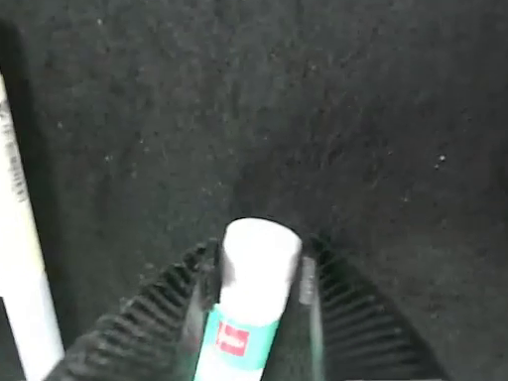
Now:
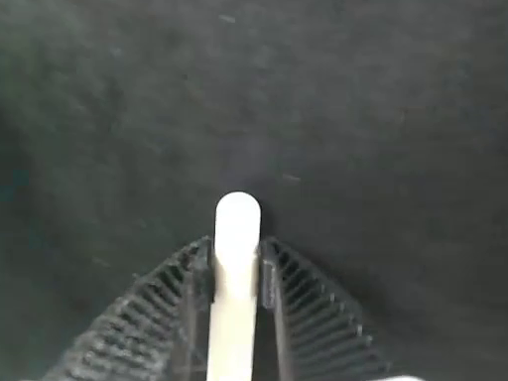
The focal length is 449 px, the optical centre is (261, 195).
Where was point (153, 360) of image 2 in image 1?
moved
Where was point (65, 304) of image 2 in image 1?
out of view
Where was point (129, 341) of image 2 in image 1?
moved
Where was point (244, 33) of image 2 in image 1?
out of view
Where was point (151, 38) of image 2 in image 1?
out of view
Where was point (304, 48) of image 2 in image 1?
out of view
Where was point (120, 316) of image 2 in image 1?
on the gripper
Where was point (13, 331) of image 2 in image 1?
out of view
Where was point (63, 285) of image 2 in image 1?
out of view
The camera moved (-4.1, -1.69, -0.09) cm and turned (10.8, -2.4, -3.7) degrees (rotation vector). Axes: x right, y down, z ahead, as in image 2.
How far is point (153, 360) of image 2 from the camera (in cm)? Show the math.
Match in image 1: it moved, so can't triangulate
Depth ~ 8.8 cm
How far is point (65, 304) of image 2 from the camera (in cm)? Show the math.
Match in image 1: out of view, so can't triangulate
Depth ~ 13.9 cm
